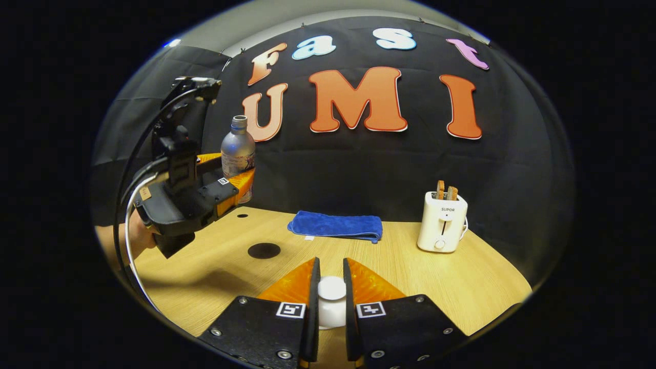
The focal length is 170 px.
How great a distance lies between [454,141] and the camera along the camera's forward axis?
425 mm

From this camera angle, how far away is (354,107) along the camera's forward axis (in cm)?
51.8

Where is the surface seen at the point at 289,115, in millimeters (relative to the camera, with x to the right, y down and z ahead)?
(-164, -347, 602)

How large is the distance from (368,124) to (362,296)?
1.863 feet

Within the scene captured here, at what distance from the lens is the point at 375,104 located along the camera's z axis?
0.491m

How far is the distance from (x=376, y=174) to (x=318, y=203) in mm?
279

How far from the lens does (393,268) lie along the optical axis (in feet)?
1.048

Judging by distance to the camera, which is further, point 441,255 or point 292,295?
point 441,255

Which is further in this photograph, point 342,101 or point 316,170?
point 316,170

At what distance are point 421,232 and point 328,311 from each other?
1.318 feet

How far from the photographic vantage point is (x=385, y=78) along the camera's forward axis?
1.438 ft

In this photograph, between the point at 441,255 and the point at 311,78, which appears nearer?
the point at 441,255

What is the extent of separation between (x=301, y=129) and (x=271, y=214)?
0.455m

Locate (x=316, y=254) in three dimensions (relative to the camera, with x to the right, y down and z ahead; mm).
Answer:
(-33, 200, 404)

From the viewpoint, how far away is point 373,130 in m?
0.527

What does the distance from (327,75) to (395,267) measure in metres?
0.765

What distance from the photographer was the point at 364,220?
0.580 meters

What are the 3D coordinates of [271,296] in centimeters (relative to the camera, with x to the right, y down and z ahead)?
(-3.8, 8.1, 8.0)

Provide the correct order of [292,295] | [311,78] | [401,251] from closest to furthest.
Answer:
[292,295] < [401,251] < [311,78]

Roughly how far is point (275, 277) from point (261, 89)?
850 mm

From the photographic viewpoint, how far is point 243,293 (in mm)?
225

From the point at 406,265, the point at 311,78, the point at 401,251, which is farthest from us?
the point at 311,78

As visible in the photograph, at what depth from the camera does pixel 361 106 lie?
0.510 m
